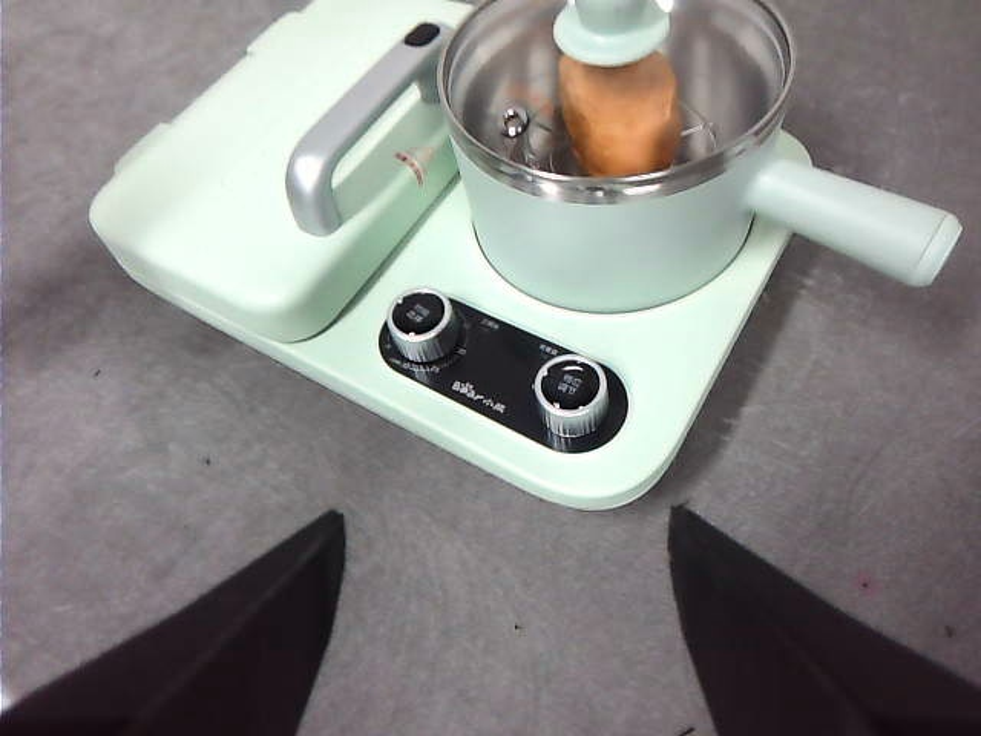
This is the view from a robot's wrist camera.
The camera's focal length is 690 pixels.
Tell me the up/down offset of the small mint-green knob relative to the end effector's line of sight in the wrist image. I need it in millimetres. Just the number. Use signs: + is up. +97
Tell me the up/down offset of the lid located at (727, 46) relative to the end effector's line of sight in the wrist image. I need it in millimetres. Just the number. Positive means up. +94
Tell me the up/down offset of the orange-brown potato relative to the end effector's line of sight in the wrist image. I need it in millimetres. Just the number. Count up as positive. +65
